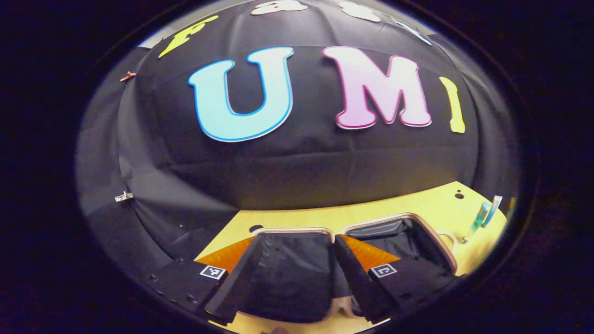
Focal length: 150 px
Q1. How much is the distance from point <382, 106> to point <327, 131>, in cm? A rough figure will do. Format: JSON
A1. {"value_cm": 18}

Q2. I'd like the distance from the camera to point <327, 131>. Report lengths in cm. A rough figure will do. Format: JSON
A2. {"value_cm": 37}

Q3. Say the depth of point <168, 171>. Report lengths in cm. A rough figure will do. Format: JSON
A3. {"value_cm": 44}

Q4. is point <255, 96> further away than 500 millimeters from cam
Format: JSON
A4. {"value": false}

